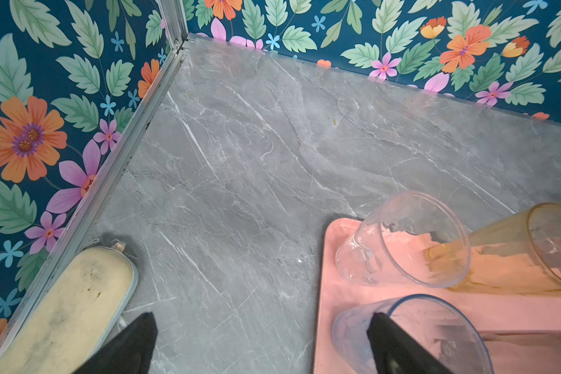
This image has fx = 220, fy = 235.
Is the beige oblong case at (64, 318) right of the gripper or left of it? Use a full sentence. For alignment with the beige oblong case at (64, 318), the direction of travel is left.
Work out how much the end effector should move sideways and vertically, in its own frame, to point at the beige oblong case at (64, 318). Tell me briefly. Move 8.3 in to the left and 4.7 in down.
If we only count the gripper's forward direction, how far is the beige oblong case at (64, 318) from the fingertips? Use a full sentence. The fingertips would draw level with the beige oblong case at (64, 318) after a forward move of 3.5 in.
